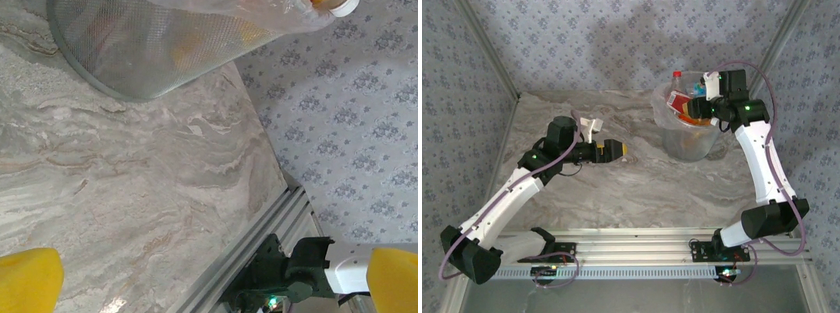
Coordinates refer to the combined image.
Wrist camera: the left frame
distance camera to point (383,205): 27.8 in
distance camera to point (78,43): 14.9 in
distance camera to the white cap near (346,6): 11.8 in
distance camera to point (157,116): 19.0 in
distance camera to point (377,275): 3.5 in
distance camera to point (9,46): 13.4 in
